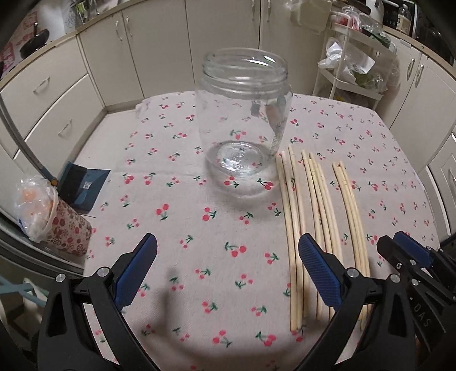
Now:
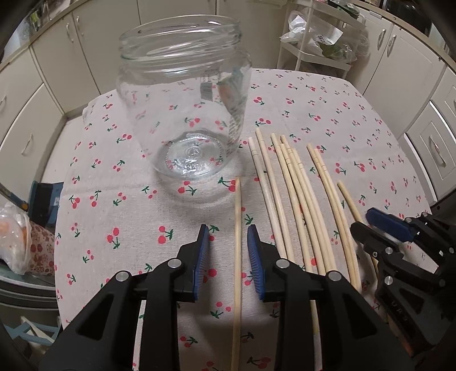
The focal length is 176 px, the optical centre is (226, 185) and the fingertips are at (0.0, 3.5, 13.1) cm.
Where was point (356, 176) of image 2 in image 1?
[368, 193]
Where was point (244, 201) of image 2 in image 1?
[275, 198]
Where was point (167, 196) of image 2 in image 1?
[214, 186]
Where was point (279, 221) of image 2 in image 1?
[299, 218]
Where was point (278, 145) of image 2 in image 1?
[306, 159]
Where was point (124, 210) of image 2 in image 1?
[175, 191]
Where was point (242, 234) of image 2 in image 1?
[271, 223]
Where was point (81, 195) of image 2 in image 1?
[135, 174]
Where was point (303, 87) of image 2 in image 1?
[332, 114]
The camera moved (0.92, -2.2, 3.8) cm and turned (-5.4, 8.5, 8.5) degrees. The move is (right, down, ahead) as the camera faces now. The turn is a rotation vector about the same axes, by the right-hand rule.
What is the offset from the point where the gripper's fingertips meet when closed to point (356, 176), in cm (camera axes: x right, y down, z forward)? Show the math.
In image 1: (368, 193)
Lens distortion: too large to triangulate
Estimated depth: about 15.9 cm
Right of the camera: about 14.6 cm
Down from the camera: about -1.0 cm
From the fingertips = (right, down, depth) - fingertips = (14.6, -1.0, 15.9) - (0.0, 3.5, 13.1) = (14.6, -4.5, 2.8) cm
Is that point where the fingertips would close? no
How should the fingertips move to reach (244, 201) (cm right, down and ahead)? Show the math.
In image 1: (275, 198)
Lens distortion: small
Corrected for the turn = (275, 198) rotated by (5.4, -8.5, -8.5) degrees = (248, 176)
Disparity in y = 176 - 201 = -25 px
Pixels from centre = 176 - 185 = -9 px
Depth = (focal length * move down - pixels from centre * move ahead) / disparity = (176 * (-2.2) - (-9) * 3.8) / (-25) = (-387.2 - (-34.2)) / (-25) = -353 / (-25) = 14.1 cm
Right of the camera = (x - centre x) * depth / focal length = (244 - 226) * 14.1 / 176 = 1.4 cm
Down from the camera = (y - centre y) * depth / focal length = (201 - 185) * 14.1 / 176 = 1.3 cm
From the fingertips = (right, down, depth) - fingertips = (1.4, 1.3, 14.1) - (0.0, 3.5, 13.1) = (1.4, -2.2, 1.0) cm
Is that point where the fingertips would close? no
